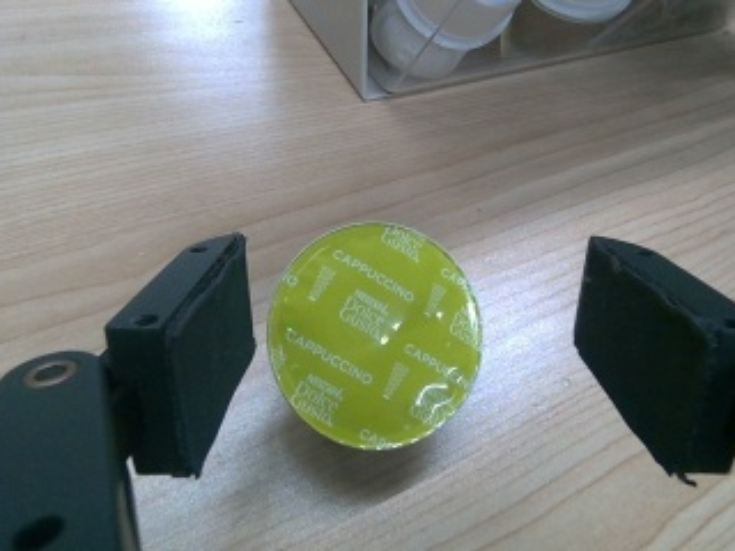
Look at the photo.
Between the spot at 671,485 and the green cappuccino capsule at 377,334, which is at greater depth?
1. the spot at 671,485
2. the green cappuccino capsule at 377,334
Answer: 1. the spot at 671,485
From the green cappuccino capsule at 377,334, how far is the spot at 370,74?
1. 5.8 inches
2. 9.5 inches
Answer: 1. 5.8 inches
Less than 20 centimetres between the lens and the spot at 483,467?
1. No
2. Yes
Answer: 2. Yes
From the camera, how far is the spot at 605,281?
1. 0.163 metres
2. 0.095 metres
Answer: 2. 0.095 metres
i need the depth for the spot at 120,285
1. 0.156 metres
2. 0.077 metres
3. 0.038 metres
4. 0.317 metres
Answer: 1. 0.156 metres
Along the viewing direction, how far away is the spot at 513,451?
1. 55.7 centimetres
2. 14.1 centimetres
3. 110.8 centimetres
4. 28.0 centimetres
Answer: 2. 14.1 centimetres
